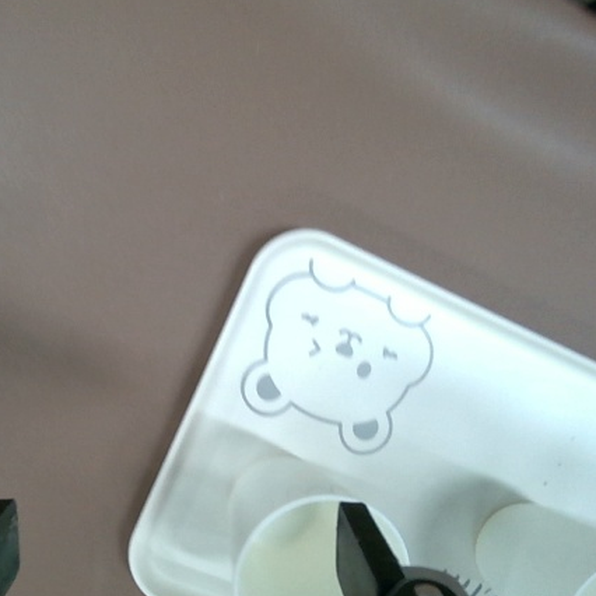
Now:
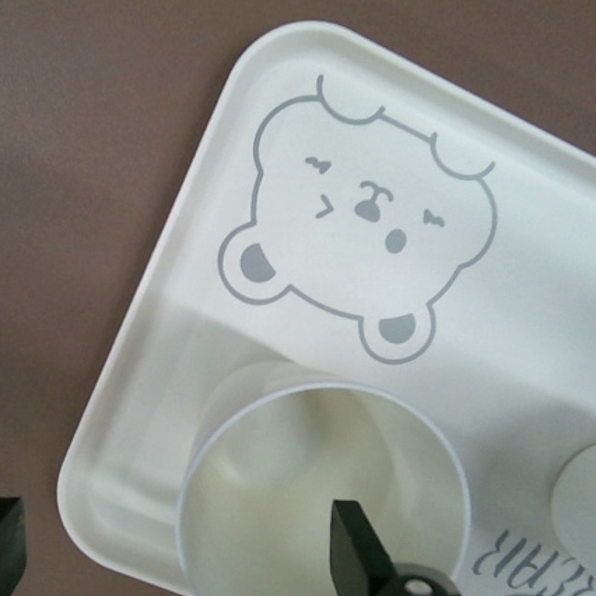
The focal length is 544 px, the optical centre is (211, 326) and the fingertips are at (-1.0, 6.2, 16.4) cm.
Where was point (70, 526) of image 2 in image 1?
[138, 579]
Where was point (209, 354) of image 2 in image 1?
[235, 452]
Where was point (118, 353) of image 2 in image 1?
[174, 454]
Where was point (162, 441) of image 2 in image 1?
[201, 514]
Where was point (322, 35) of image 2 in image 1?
[314, 237]
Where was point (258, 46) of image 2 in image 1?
[271, 245]
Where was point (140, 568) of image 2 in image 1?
out of view
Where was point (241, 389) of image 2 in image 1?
[259, 477]
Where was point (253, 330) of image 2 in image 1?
[266, 434]
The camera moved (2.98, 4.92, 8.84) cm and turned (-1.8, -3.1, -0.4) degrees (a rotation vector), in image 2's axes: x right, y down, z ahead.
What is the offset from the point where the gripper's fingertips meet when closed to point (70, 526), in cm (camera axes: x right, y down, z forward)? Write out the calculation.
Same point in image 1: (138, 579)
Lens distortion: small
With the camera's turn undone = (138, 579) rotated by (1.8, 3.1, 0.4) degrees = (167, 557)
Disparity in x = 167 - 70 = 97 px
Pixels from centre = 167 - 211 = -44 px
Depth = (focal length × move right - pixels from centre × move ahead) / disparity = (544 × 2.98 - (-44) × 8.84) / 97 = (1621.12 - (-388.96)) / 97 = 2010.08 / 97 = 20.7 cm
Right of the camera = (x - centre x) × depth / focal length = (70 - 211) × 20.7 / 544 = -5.4 cm
Down from the camera = (y - centre y) × depth / focal length = (526 - 326) × 20.7 / 544 = 7.6 cm
From the fingertips = (right, down, depth) - fingertips = (-5.4, 7.6, 20.7) - (-1.0, 6.2, 16.4) = (-4.4, 1.4, 4.3) cm
Between the fingers? no
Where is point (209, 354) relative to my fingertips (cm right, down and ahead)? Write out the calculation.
Same point in image 1: (235, 452)
Lens distortion: small
With the camera's turn undone = (235, 452) rotated by (1.8, 3.1, 0.4) degrees = (264, 435)
Disparity in y = 435 - 354 = 81 px
Pixels from centre = 435 - 326 = 109 px
Depth = (focal length × move down - pixels from centre × move ahead) / disparity = (544 × 4.92 - 109 × 8.84) / 81 = (2676.48 - 963.56) / 81 = 1712.92 / 81 = 21.1 cm
Right of the camera = (x - centre x) × depth / focal length = (209 - 211) × 21.1 / 544 = -0.1 cm
Down from the camera = (y - centre y) × depth / focal length = (354 - 326) × 21.1 / 544 = 1.1 cm
From the fingertips = (right, down, depth) - fingertips = (-0.1, 1.1, 21.1) - (-1.0, 6.2, 16.4) = (0.9, -5.1, 4.7) cm
Between the fingers? no
